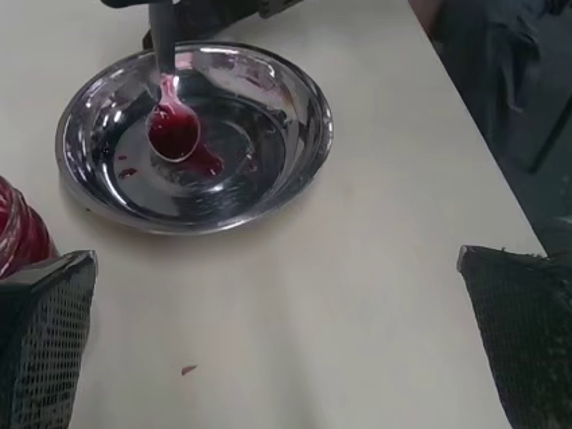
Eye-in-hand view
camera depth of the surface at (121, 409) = 8.1 inches
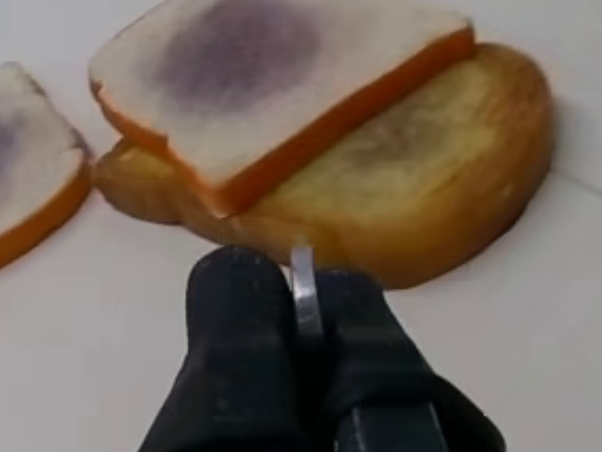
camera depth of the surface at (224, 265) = 3.7 inches
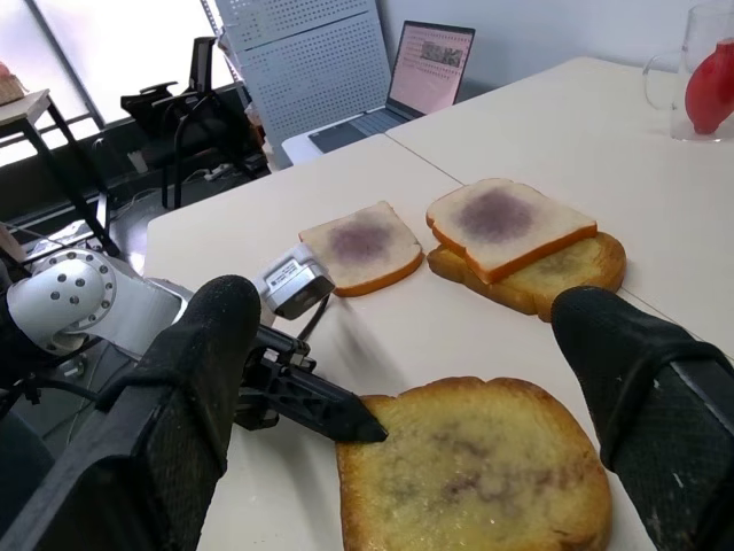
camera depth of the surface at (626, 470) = 3.0 inches
